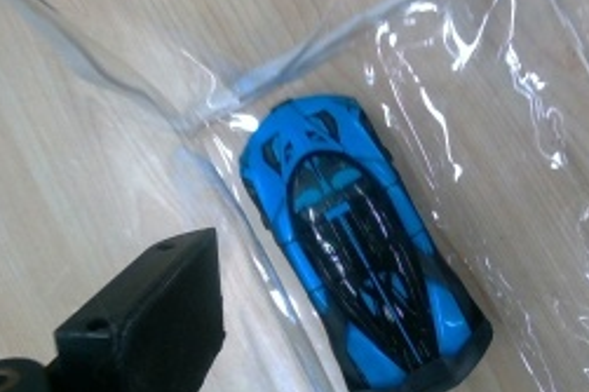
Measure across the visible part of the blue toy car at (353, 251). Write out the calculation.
Actual size ~ 6.1 cm
Endpoints: (300, 279), (419, 218)
Apparent size = sqrt((419 - 300)**2 + (279 - 218)**2) = 134 px
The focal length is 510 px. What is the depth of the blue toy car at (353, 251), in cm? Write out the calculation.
Depth = focal length * actual size / apparent size = 510 * 6.1 / 134 = 23.2 cm
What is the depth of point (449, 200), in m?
0.26
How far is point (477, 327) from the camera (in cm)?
22.1
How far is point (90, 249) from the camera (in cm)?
26.4
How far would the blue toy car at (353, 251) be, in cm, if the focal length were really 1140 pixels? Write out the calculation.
Depth = focal length * actual size / apparent size = 1140 * 6.1 / 134 = 51.9 cm
